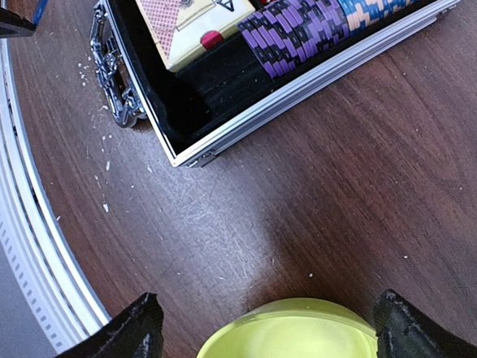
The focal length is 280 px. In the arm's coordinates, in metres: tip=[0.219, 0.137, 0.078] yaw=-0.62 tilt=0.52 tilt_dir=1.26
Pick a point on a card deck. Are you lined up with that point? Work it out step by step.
Card deck: at (191, 10)
Where the gripper would land: (288, 260)
Error right in the picture ~ -0.053 m
Error up in the picture ~ 0.155 m
Picture right, in the arm's axes = (cos(yaw), sin(yaw)) = (cos(-0.62), sin(-0.62)) = (0.814, -0.581)
Picture up, in the arm's axes = (-sin(yaw), cos(yaw)) = (0.581, 0.814)
Move = error right * picture right + error up * picture up = -0.053 * (0.814, -0.581) + 0.155 * (0.581, 0.814) = (0.047, 0.157) m
Goal = tip + move = (0.219, 0.137) + (0.047, 0.157) = (0.266, 0.294) m
Distance to move = sqrt(0.047**2 + 0.157**2) = 0.164 m
Lined up (within 0.02 m)? 0.164 >= 0.02, so no
